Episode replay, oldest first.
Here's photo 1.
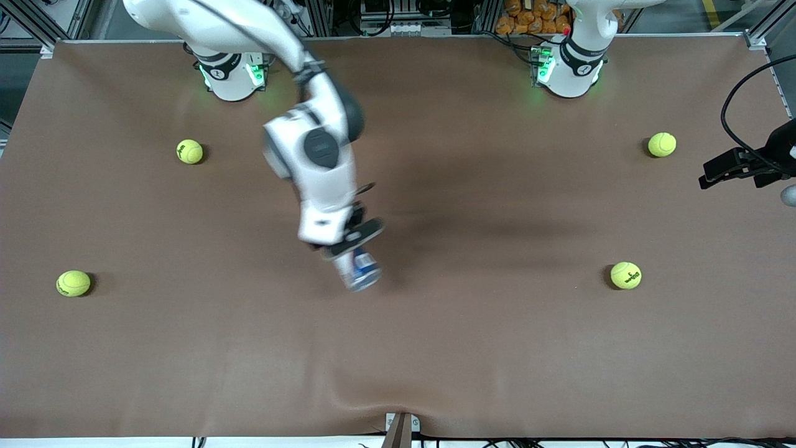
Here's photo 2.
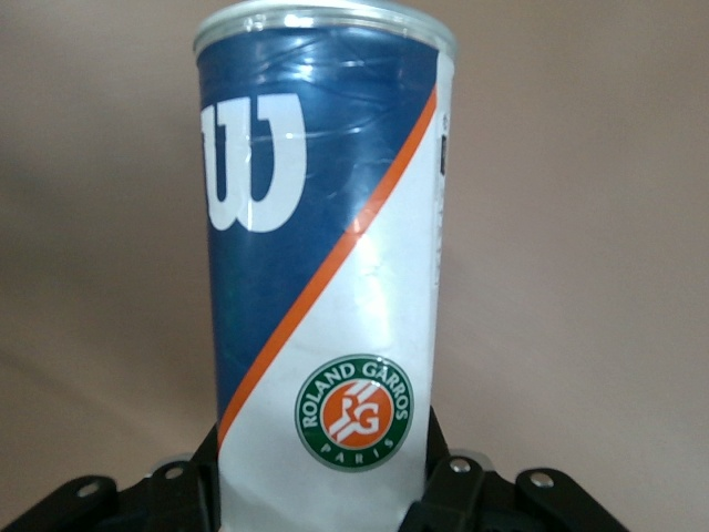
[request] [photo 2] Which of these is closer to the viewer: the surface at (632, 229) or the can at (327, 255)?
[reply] the can at (327, 255)
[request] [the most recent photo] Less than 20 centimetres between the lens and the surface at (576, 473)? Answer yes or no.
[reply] no
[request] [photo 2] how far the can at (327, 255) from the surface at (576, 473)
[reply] around 36.1 centimetres
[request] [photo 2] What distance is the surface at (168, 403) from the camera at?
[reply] around 29.8 centimetres
